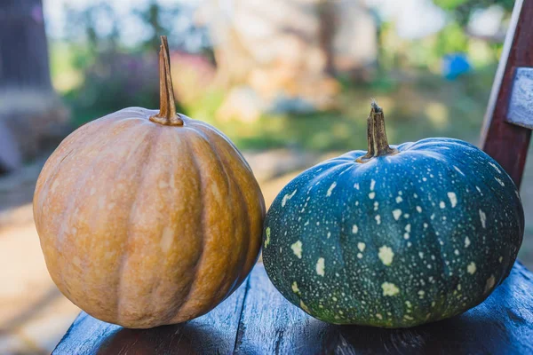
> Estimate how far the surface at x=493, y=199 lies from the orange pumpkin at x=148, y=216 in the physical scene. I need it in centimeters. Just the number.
27.8
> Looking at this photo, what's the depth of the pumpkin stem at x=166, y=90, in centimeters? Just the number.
69.5
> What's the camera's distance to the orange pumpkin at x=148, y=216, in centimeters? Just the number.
64.1
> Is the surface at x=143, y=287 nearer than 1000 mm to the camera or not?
Yes.
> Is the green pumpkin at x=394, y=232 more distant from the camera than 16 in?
Yes.
